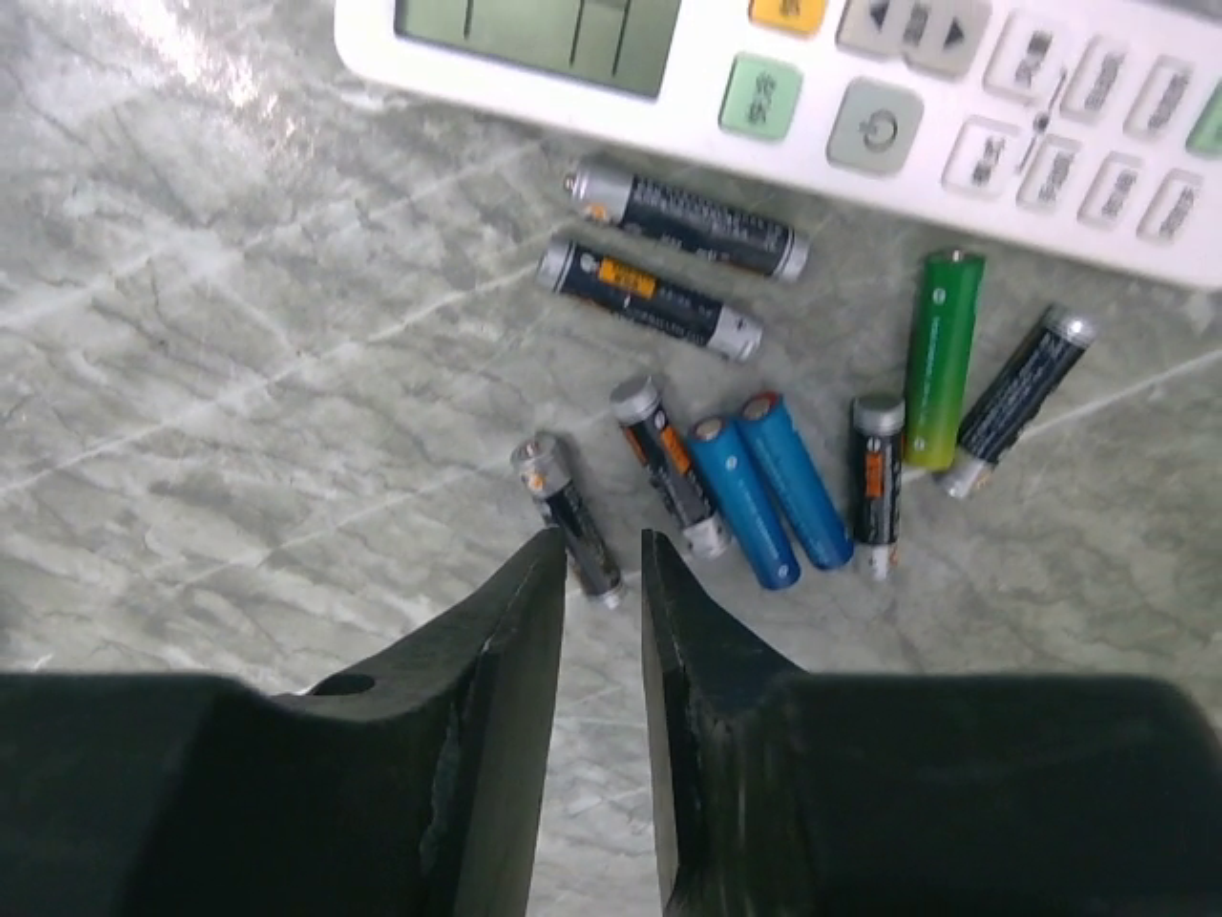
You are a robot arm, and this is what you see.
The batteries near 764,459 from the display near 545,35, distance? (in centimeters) Around 8.5 centimeters.
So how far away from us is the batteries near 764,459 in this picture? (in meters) I'd say 0.151 meters.
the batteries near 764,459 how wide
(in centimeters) About 1.0 centimeters across.
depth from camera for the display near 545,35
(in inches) Estimated at 4.0 inches.
